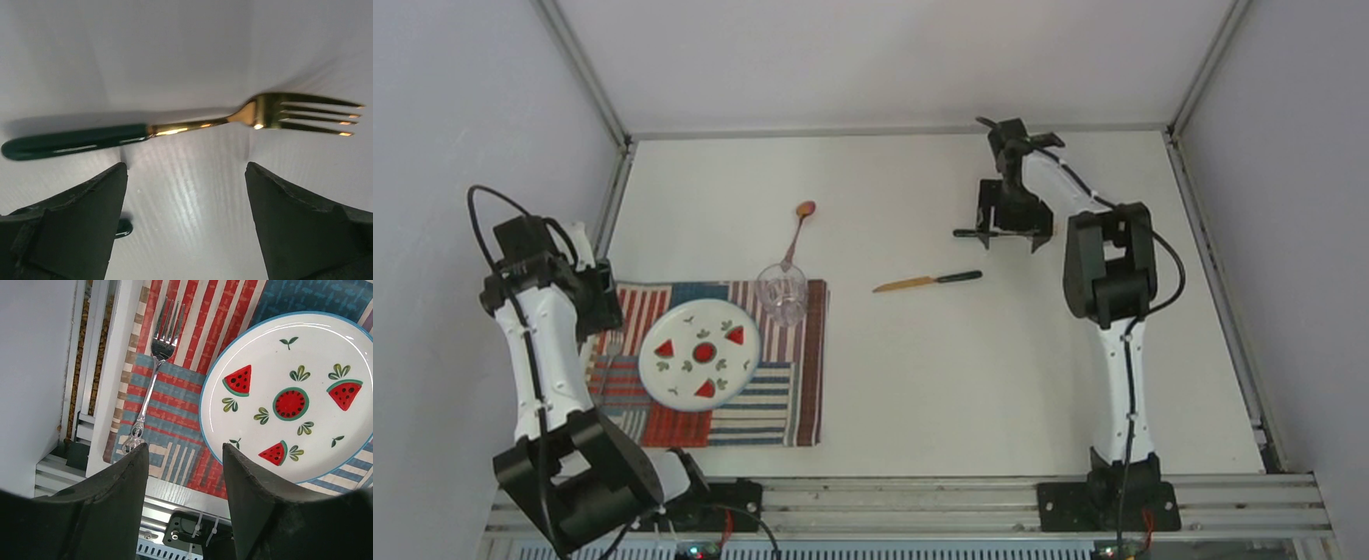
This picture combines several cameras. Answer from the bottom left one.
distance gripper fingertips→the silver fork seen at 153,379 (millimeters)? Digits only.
135
